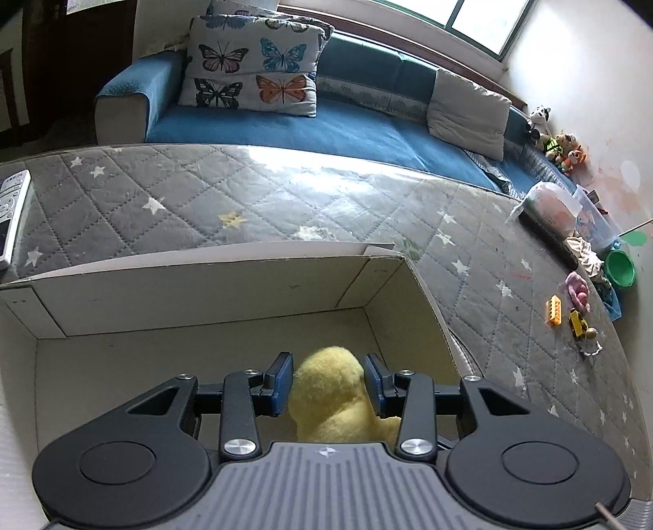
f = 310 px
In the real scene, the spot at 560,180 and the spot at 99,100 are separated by 2439 mm, point to point.
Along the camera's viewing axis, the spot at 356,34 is 1394 mm out.
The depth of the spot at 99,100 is 617 mm.
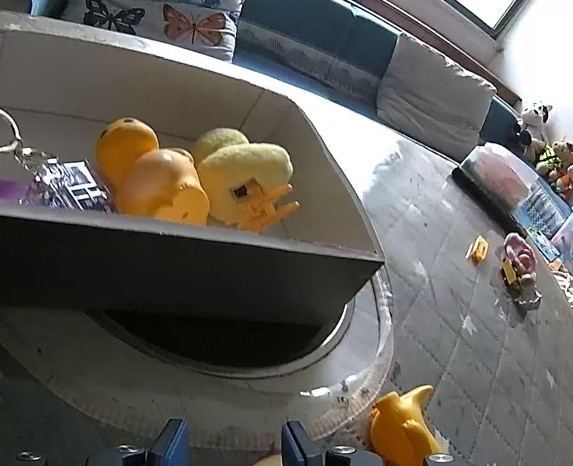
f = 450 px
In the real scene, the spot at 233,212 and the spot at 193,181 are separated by 44 mm, point to point.
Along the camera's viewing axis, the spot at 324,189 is 319 mm out.
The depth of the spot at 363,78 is 1948 mm.
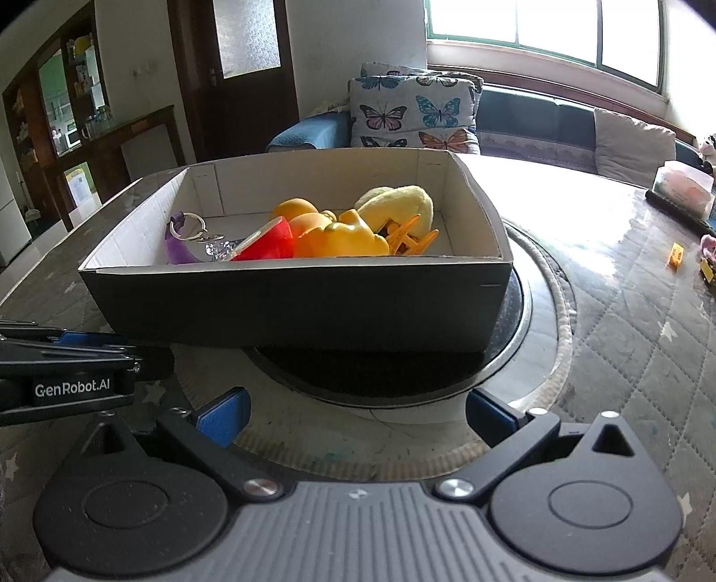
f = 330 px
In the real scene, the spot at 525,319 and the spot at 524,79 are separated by 2125 mm, point to point.
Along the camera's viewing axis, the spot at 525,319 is 215 mm out.
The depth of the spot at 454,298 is 165 mm.
